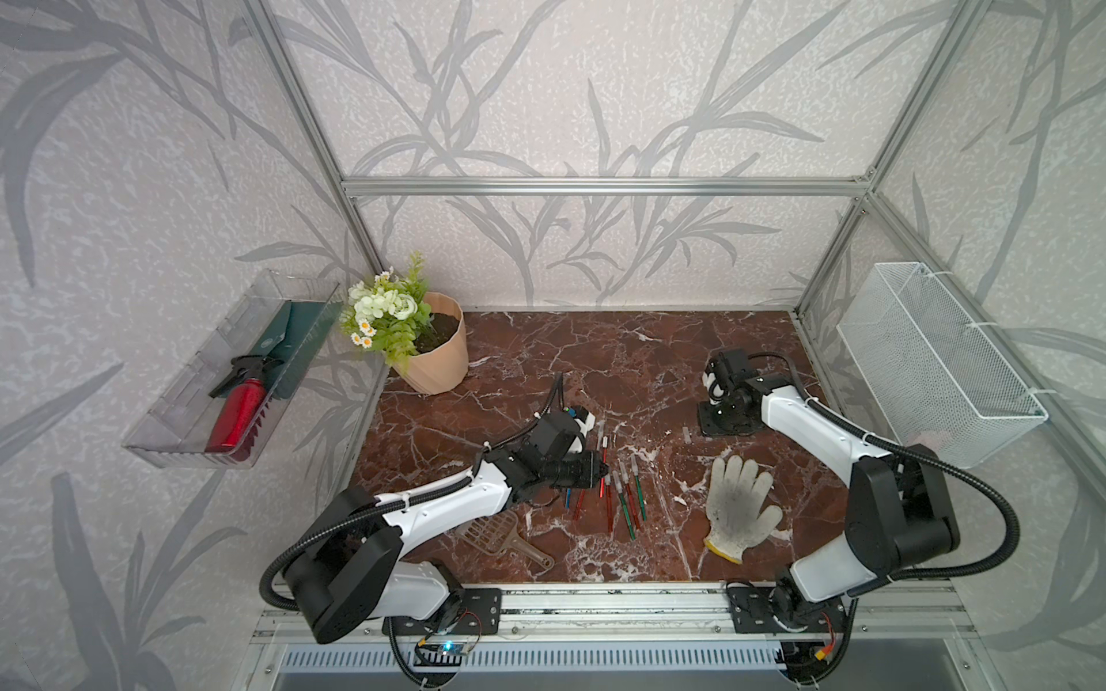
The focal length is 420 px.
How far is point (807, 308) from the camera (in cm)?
123.6
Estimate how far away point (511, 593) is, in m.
0.784
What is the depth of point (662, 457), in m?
0.947
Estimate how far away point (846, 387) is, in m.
1.085
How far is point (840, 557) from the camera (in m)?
0.548
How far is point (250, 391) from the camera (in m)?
0.630
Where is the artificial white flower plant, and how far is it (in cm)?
(388, 313), 80.4 cm
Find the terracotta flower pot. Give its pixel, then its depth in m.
(440, 364), 0.918 m
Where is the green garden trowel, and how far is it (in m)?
(290, 340), 0.729 m
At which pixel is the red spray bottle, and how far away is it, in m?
(242, 390), 0.619 m
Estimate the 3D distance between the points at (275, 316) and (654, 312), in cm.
90.2
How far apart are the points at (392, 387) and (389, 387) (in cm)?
0.9
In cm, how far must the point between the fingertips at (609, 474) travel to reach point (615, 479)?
8.8
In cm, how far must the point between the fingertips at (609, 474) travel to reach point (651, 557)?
17.4
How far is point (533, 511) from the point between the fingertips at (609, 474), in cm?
18.0
